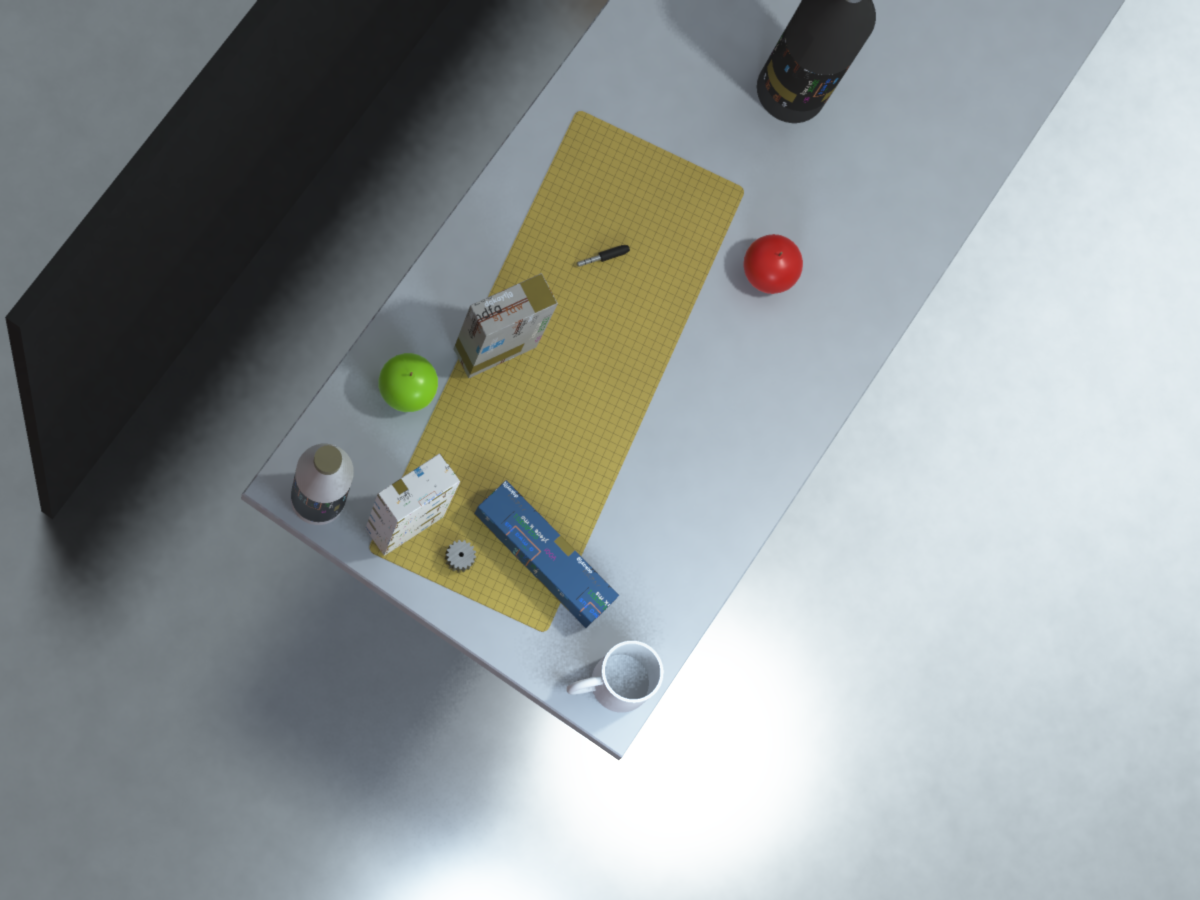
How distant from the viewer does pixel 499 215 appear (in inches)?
123.01

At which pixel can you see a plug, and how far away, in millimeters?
(606, 255), 3120 millimeters

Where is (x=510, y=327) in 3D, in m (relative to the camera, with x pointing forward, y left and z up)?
(2.921, 0.099, 0.136)

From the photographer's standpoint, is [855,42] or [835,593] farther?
[835,593]

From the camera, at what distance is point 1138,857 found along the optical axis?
12.961 ft

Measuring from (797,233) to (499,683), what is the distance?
986mm

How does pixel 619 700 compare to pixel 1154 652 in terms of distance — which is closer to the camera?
pixel 619 700

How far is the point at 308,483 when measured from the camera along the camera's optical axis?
2.861m

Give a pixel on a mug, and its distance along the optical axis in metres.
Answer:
(623, 677), 3.007 metres

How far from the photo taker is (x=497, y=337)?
2.936m

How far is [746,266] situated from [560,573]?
17.29 inches

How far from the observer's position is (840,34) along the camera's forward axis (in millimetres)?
2978

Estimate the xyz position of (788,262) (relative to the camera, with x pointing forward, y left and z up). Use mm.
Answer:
(3101, -222, 221)

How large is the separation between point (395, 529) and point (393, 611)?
1004 mm

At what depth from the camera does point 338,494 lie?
287.4 centimetres

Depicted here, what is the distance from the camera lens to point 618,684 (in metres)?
3.004

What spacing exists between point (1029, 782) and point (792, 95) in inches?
51.10

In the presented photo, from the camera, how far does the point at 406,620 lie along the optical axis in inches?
151.91

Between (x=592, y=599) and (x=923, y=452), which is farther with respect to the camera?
(x=923, y=452)
